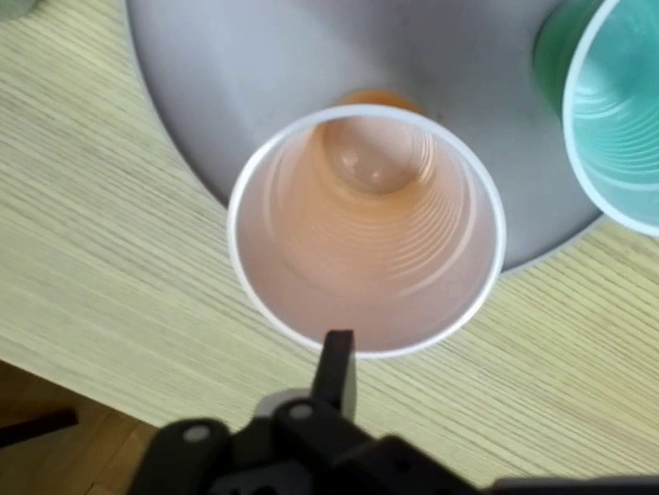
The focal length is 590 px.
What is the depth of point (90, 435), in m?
1.392
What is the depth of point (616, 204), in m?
0.198
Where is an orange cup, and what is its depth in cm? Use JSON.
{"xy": [369, 243], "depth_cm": 26.8}
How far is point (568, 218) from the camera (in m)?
0.319
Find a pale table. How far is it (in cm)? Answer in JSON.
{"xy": [543, 388], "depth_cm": 38.0}
